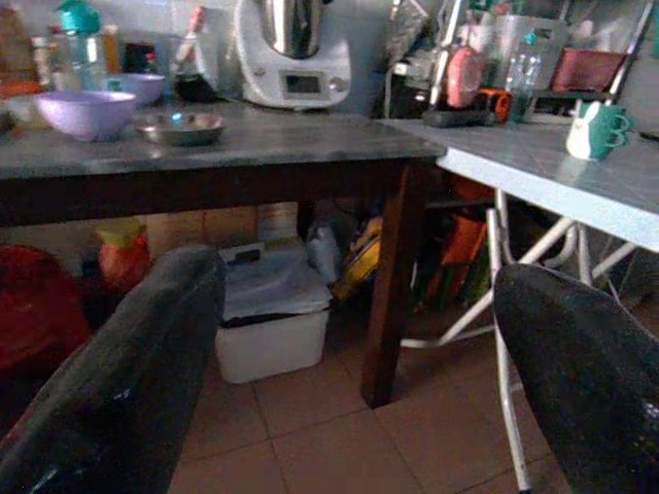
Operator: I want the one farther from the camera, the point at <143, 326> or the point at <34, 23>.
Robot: When the point at <143, 326> and the point at <34, 23> are compared by camera distance, the farther is the point at <34, 23>.
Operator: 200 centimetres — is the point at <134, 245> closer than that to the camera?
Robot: yes
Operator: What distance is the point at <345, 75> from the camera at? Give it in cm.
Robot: From the viewpoint of this photo, the point at <345, 75> is 105.0 centimetres away.
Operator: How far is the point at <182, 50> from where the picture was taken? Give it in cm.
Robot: The estimated depth of the point at <182, 50> from the camera is 108.1 centimetres.
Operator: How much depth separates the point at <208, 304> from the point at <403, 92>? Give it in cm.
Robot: The distance from the camera to the point at <403, 92> exceeds that to the point at <208, 304> by 111.2 centimetres.
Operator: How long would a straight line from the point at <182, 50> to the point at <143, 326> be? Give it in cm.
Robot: The point at <182, 50> and the point at <143, 326> are 120.1 centimetres apart.
